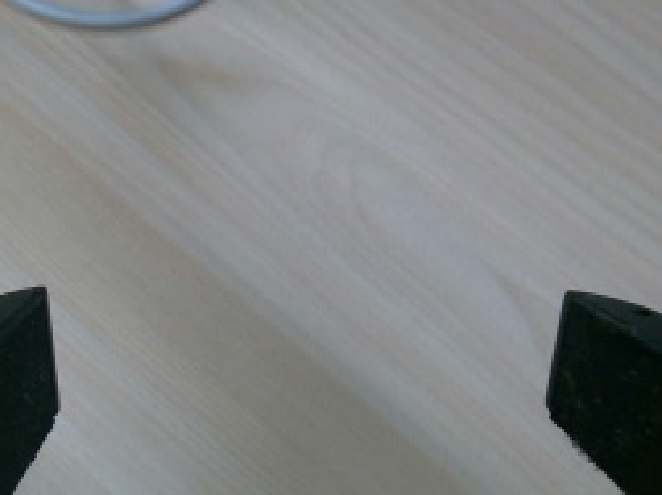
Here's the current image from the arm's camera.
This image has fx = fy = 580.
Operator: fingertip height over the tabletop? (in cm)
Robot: 9.7
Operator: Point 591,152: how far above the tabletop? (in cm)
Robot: 0.0
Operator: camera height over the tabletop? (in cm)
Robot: 20.8
